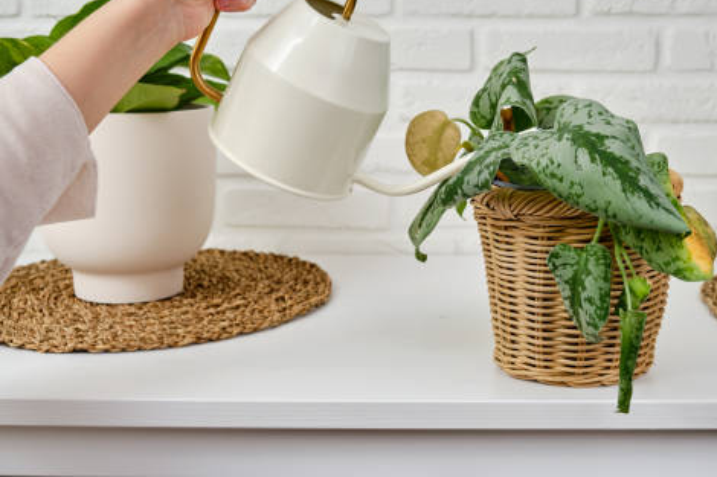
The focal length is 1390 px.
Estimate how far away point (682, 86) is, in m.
1.533
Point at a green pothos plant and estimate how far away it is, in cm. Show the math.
Pixel: (577, 179)
Edge pixels: (427, 112), (702, 279)
Apparent size = √((702 - 427)² + (279 - 112)²) = 322 px
Physical size ≈ 23.6 cm
Distance from the camera = focal length × physical size / apparent size = 1390 × 23.6 / 322 = 101.9 cm
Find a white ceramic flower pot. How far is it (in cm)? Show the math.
Pixel: (142, 208)
Edge pixels: (101, 302), (186, 108)
Apparent size = √((186 - 101)² + (302 - 108)²) = 212 px
Physical size ≈ 18.9 cm
Distance from the camera = focal length × physical size / apparent size = 1390 × 18.9 / 212 = 123.9 cm
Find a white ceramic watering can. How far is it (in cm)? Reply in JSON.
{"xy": [307, 98], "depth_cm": 101.0}
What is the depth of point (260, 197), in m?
1.555
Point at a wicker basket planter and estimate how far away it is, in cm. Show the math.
Pixel: (540, 296)
Edge pixels: (491, 189), (604, 384)
Apparent size = √((604 - 491)² + (384 - 189)²) = 225 px
Physical size ≈ 17.5 cm
Distance from the camera = focal length × physical size / apparent size = 1390 × 17.5 / 225 = 108.1 cm
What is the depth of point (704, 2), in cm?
152.3
